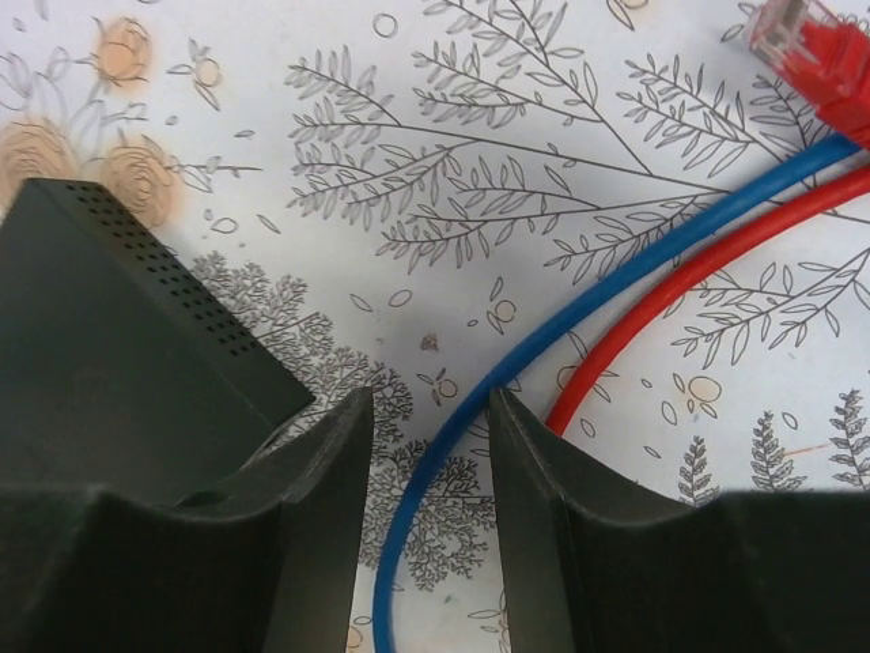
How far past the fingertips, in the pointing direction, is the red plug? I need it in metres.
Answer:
0.031 meters
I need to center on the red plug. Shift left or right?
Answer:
right
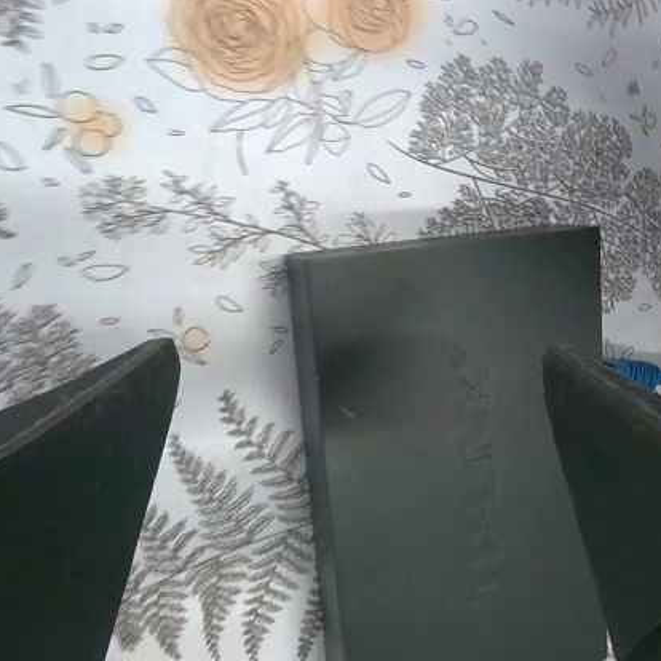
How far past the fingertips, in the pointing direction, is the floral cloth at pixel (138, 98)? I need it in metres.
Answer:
0.069 meters
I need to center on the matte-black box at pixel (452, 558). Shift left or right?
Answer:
right
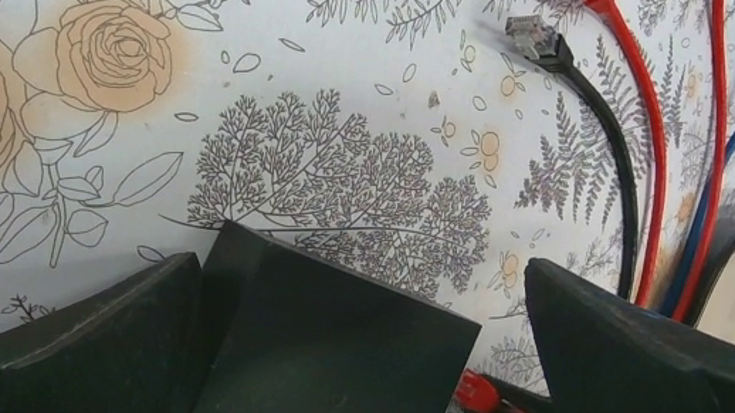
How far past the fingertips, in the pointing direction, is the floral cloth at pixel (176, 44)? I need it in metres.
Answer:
0.037 meters
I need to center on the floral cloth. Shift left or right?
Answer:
left
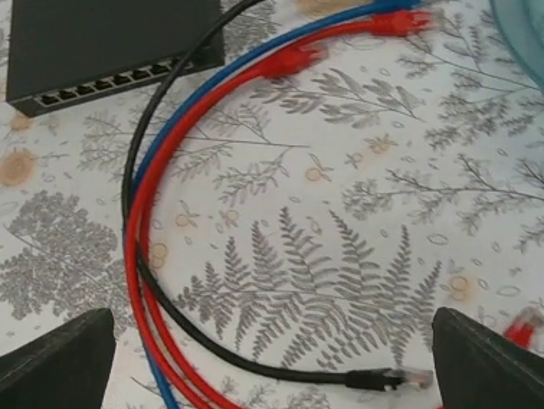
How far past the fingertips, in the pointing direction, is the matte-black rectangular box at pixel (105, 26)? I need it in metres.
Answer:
0.285 meters
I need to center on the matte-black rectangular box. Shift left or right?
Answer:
left
